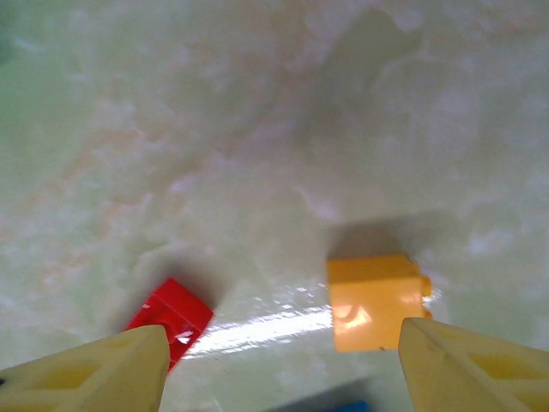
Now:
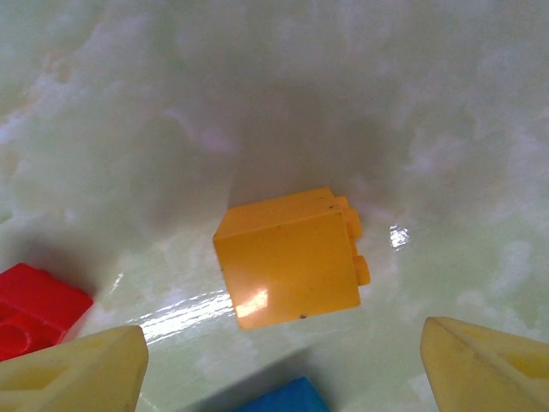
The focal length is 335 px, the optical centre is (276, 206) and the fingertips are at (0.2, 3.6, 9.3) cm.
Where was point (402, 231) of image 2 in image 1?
[457, 293]
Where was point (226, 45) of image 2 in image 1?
[346, 147]
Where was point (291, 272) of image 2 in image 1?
[379, 315]
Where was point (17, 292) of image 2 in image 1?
[172, 298]
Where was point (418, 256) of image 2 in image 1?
[468, 314]
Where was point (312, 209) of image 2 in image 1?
[398, 272]
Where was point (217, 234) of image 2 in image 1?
[330, 280]
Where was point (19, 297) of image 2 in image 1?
[173, 302]
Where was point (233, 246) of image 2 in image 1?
[343, 291]
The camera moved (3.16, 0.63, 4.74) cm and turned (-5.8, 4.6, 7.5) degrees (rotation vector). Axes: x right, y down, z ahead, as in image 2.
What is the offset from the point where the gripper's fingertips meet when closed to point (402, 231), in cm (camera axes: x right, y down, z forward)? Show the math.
Match in image 1: (457, 293)
Lens distortion: small, but the parallax is too slight for a reliable depth
Depth by eye ≈ 12.7 cm
Right of the camera = (x - centre x) × depth / focal length = (402 - 276) × 12.7 / 335 = 4.8 cm
Down from the camera = (y - centre y) × depth / focal length = (231 - 206) × 12.7 / 335 = 0.9 cm
Offset = (right, down, depth) - fingertips = (4.8, 0.9, 12.7) - (0.2, 3.6, 9.3) = (4.6, -2.7, 3.4) cm
Between the fingers? no
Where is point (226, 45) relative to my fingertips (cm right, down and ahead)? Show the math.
Match in image 1: (346, 147)
Lens distortion: small
With the camera's turn undone = (346, 147) rotated by (5.8, -4.6, -7.5) degrees = (309, 105)
Parallax in x = 309 - 226 = 83 px
Pixels from centre = 309 - 276 = 33 px
Depth = (focal length × move right - pixels from centre × move ahead) / parallax = (335 × 3.16 - 33 × 4.74) / 83 = (1058.6 - 156.42) / 83 = 902.18 / 83 = 10.9 cm
Right of the camera = (x - centre x) × depth / focal length = (226 - 276) × 10.9 / 335 = -1.6 cm
Down from the camera = (y - centre y) × depth / focal length = (45 - 206) × 10.9 / 335 = -5.2 cm
Offset = (right, down, depth) - fingertips = (-1.6, -5.2, 10.9) - (0.2, 3.6, 9.3) = (-1.8, -8.8, 1.6) cm
Between the fingers? no
